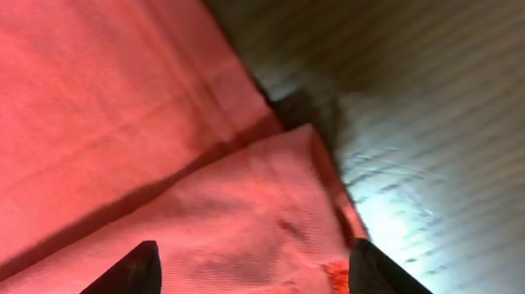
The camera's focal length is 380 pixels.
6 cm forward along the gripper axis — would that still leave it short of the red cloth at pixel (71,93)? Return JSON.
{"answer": false}

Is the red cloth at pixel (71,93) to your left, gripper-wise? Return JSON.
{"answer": true}

